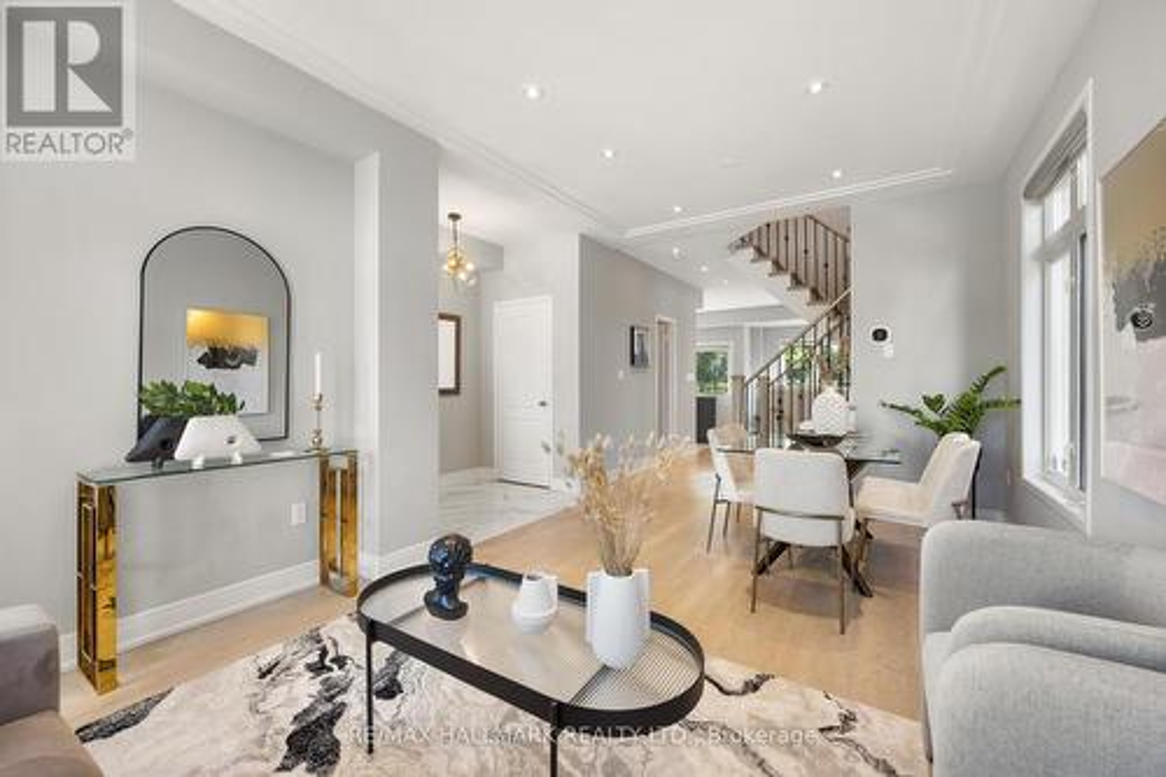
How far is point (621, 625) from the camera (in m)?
1.339
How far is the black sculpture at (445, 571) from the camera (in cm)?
165.5
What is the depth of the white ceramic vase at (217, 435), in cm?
233.4
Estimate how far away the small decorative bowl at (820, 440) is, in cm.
333.5
